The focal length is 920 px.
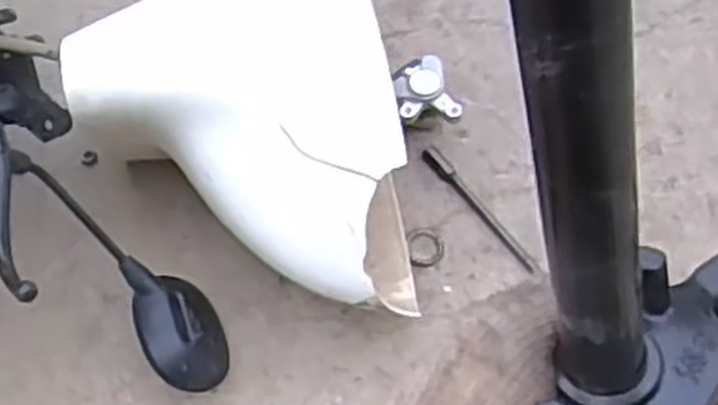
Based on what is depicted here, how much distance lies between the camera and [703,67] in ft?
3.570

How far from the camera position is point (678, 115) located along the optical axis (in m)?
1.060

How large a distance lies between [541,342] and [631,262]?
0.055m

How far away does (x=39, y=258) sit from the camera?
2.944 feet

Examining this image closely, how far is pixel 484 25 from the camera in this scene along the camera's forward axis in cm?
105.4

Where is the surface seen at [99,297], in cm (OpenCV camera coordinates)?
(-25.7, 9.4, 89.1)

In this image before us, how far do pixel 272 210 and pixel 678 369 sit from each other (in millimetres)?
496

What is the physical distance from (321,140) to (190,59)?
0.441 feet

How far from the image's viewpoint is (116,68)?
762 millimetres

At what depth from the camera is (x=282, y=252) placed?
30.88 inches

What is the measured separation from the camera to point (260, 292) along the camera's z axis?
0.910 m

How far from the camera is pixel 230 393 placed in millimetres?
858

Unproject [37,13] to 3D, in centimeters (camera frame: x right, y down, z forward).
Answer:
(-37.5, -22.1, 103.1)

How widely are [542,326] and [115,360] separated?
636mm

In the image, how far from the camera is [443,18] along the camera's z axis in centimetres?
103.5

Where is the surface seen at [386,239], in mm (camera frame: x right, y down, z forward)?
(24, 35, 893)

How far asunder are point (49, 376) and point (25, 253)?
0.126 metres
